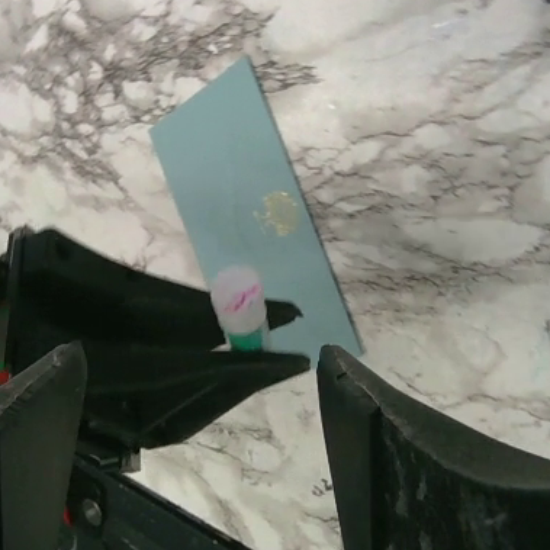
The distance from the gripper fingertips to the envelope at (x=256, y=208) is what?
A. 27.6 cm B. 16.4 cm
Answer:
A. 27.6 cm
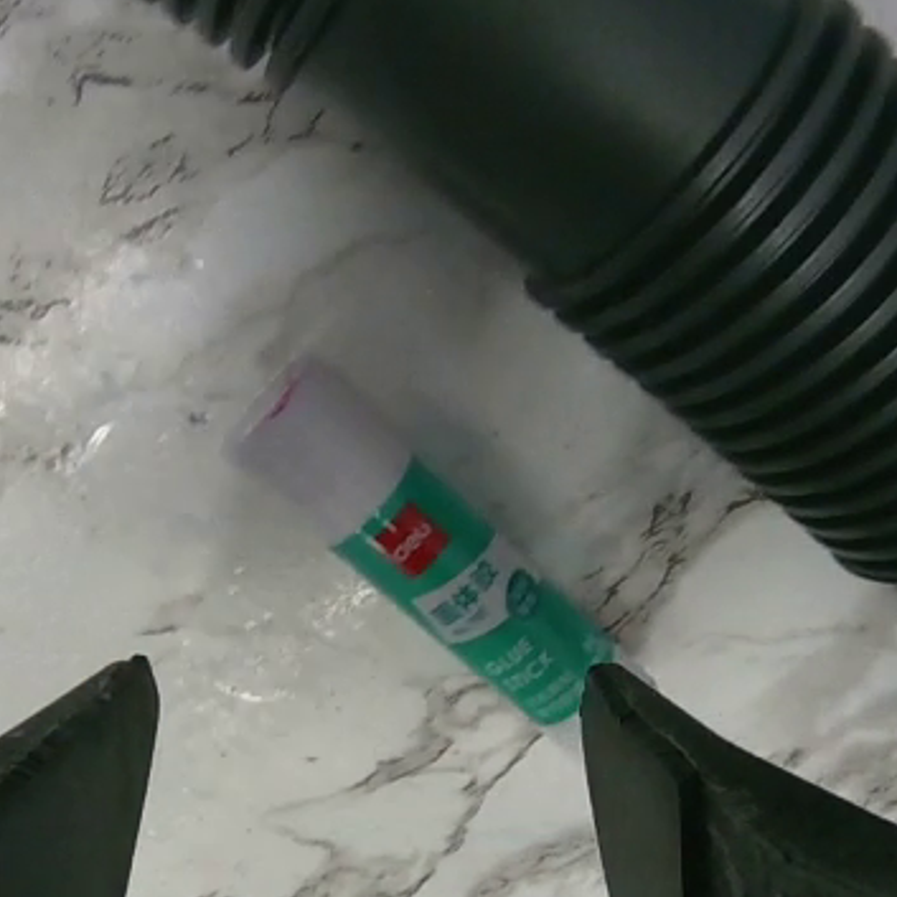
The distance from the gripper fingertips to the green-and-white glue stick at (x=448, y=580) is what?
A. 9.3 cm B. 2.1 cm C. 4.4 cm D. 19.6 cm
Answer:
B. 2.1 cm
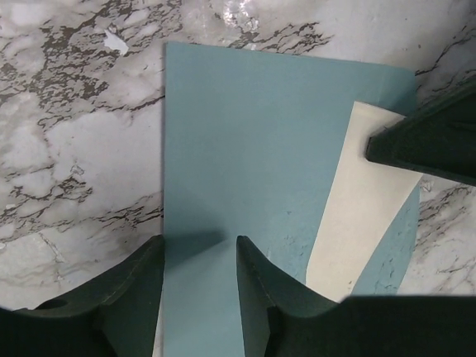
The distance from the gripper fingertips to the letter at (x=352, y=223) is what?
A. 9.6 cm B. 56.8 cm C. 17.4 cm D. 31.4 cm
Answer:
A. 9.6 cm
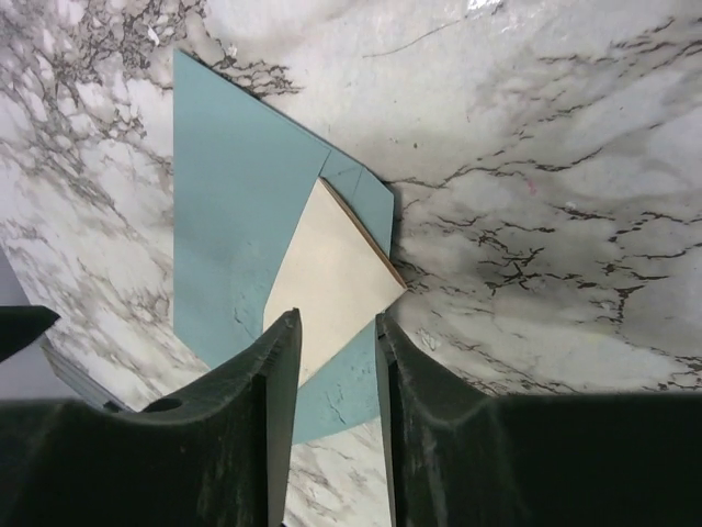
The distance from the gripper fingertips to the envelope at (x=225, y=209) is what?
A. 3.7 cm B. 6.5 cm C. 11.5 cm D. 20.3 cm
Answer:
C. 11.5 cm
